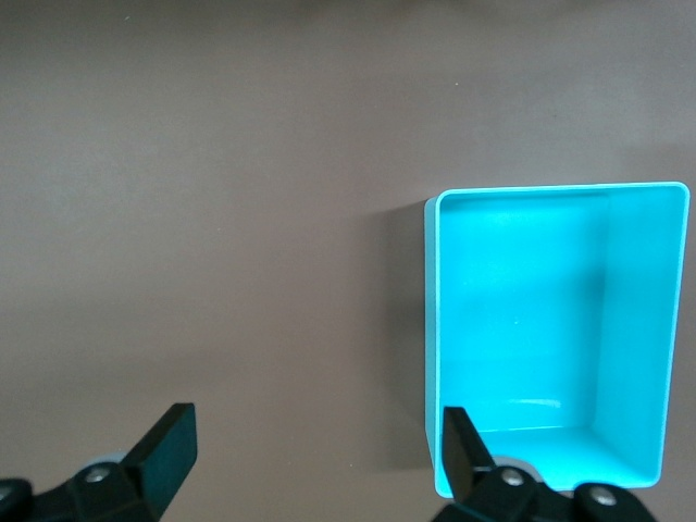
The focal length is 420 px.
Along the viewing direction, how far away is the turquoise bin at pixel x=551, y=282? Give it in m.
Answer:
about 0.503 m
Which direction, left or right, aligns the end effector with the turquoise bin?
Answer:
right
